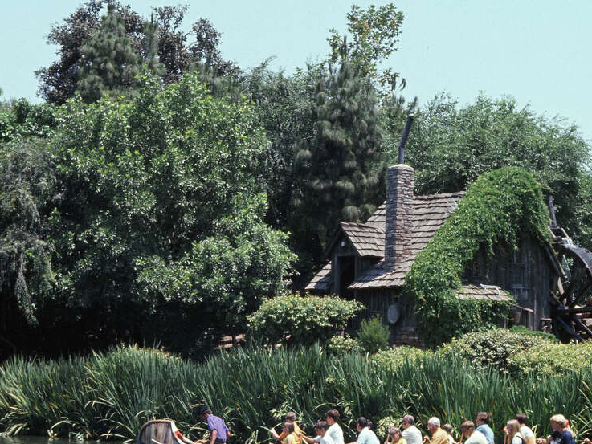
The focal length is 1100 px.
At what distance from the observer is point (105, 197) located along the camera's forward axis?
140 ft

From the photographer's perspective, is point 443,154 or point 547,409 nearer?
point 547,409

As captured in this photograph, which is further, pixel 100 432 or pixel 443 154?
pixel 443 154

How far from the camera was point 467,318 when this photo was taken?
116 feet

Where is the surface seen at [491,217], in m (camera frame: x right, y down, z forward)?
(6.71, -0.17, 37.46)

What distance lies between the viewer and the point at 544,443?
2491cm

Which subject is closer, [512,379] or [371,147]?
[512,379]

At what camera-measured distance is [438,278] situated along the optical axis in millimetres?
35414

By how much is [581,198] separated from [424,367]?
83.1ft

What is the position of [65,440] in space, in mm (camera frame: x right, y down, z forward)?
(-7349, 6977, 35294)

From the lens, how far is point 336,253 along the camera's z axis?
4021cm

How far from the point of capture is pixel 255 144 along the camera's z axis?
44406mm

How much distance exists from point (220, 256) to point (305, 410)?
11264 mm

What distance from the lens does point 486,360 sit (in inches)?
1218

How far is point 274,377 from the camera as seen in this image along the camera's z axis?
3013 cm

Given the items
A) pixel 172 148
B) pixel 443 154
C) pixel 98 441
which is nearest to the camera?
pixel 98 441

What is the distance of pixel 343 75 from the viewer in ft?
177

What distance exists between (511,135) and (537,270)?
10858 mm

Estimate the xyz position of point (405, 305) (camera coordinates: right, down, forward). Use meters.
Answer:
(3.69, 2.82, 36.94)

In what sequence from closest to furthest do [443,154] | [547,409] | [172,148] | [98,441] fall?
[547,409], [98,441], [172,148], [443,154]

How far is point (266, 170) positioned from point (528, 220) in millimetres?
18734

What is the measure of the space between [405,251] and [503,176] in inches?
173

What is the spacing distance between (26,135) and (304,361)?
24408mm
